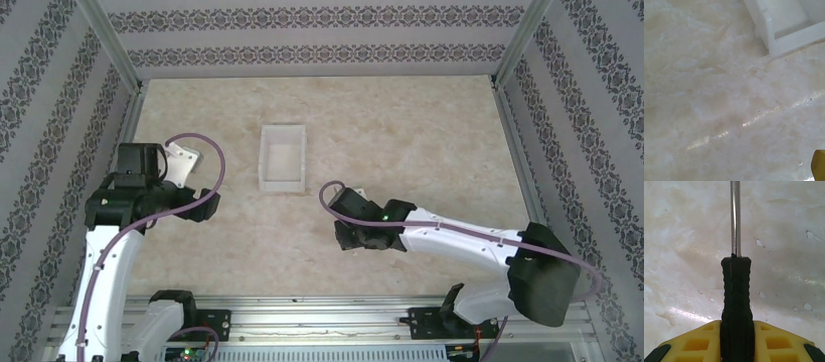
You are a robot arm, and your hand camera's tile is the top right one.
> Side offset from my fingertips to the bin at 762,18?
2.1 inches to the right
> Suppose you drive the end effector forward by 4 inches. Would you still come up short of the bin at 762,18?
yes
